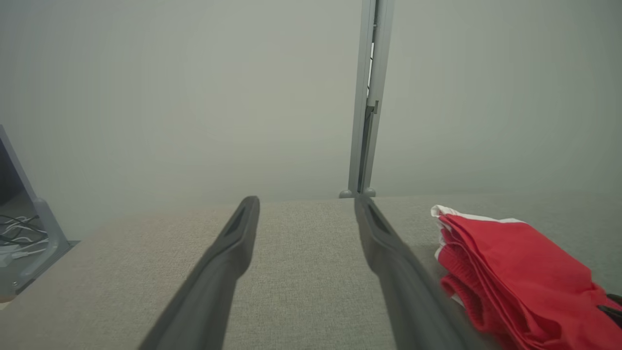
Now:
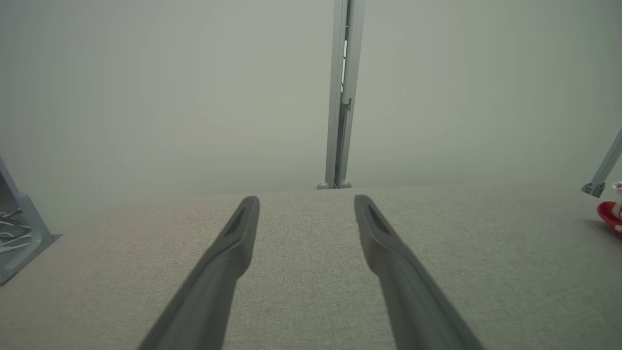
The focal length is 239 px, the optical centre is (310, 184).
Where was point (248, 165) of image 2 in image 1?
[267, 171]
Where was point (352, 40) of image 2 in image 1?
[380, 40]
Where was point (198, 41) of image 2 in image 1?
[219, 42]
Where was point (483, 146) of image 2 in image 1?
[518, 151]
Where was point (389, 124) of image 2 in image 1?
[417, 128]
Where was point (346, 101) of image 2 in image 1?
[372, 103]
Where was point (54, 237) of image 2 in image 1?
[71, 243]
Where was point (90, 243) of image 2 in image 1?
[103, 256]
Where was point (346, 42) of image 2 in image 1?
[373, 42]
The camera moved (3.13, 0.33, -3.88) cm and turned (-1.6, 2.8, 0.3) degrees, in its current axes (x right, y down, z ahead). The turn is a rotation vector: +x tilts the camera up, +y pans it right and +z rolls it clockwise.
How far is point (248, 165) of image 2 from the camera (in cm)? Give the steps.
In image 1: (267, 171)
Lens distortion: small
With the camera's turn undone = (267, 171) rotated by (1.6, -2.8, -0.3) degrees = (255, 164)
Parallax in x = 255 - 248 = 7 px, too small to triangulate
Estimated depth ≈ 73.7 cm
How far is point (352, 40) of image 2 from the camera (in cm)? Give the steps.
In image 1: (380, 40)
Lens distortion: small
With the camera's turn undone = (380, 40) rotated by (1.6, -2.8, -0.3) degrees = (368, 32)
Parallax in x = 368 - 352 = 16 px
Pixels from centre = 368 - 310 = 58 px
Depth = (focal length × move right - pixels from centre × move ahead) / parallax = (239 × 3.13 - 58 × (-3.88)) / 16 = (748.07 - (-225.04)) / 16 = 973.11 / 16 = 60.8 cm
